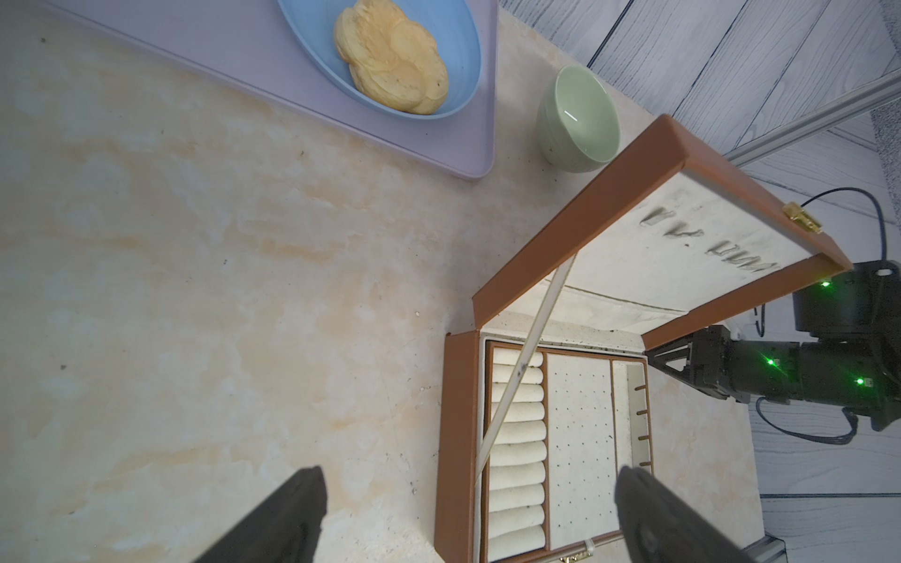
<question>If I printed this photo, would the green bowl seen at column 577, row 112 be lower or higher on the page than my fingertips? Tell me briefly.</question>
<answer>In the photo, the green bowl seen at column 577, row 112 appears higher than the fingertips.</answer>
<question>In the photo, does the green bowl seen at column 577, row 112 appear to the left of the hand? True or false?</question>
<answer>false</answer>
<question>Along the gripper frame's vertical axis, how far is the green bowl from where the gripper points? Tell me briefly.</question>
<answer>A correction of 101 millimetres up.</answer>
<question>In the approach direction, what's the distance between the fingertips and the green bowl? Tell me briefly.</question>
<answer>Looks like 399 millimetres.</answer>
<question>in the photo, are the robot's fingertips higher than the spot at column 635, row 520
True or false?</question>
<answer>True.</answer>
